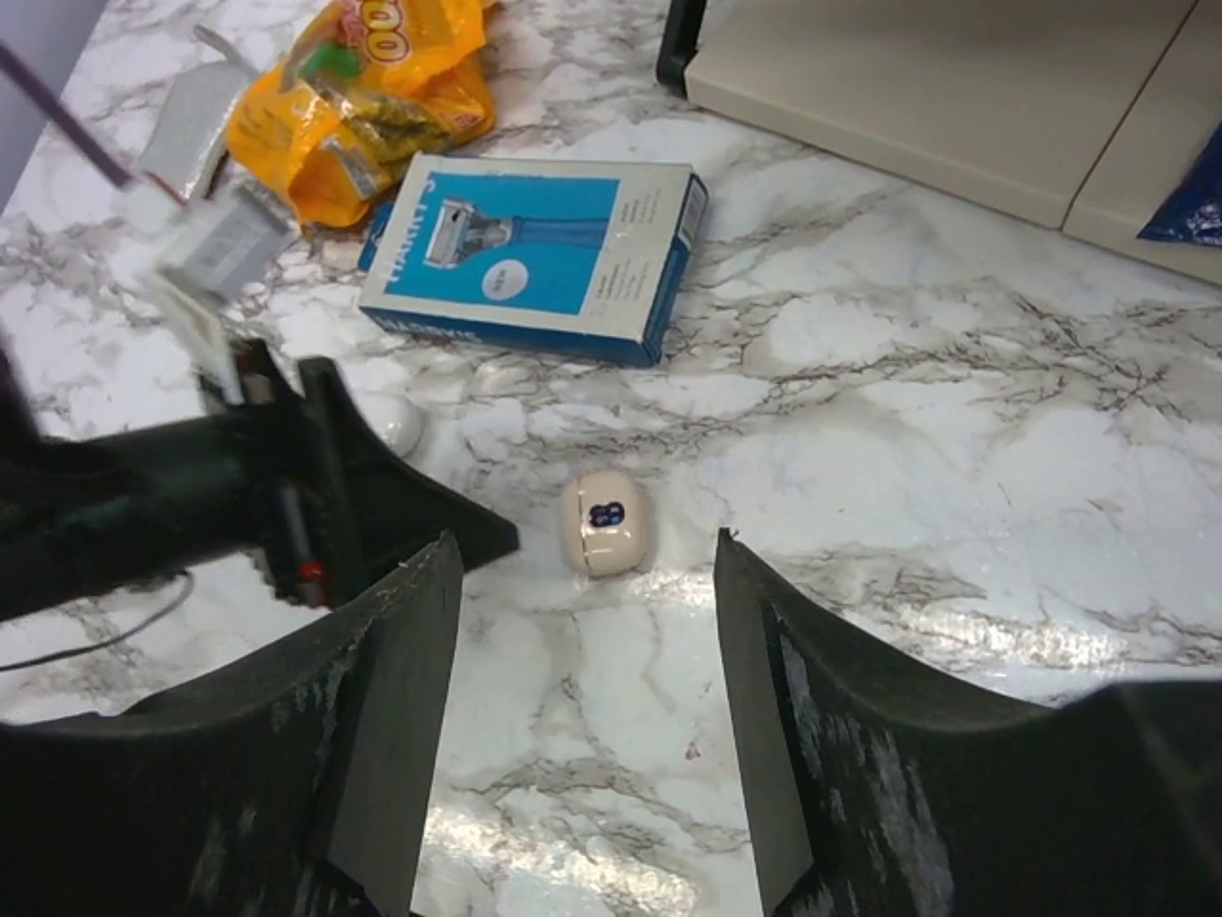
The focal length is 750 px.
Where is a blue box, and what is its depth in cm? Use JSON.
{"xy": [503, 253], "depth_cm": 44.7}
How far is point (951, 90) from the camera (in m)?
0.397
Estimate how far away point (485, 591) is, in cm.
41.3
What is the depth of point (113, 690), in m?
0.464
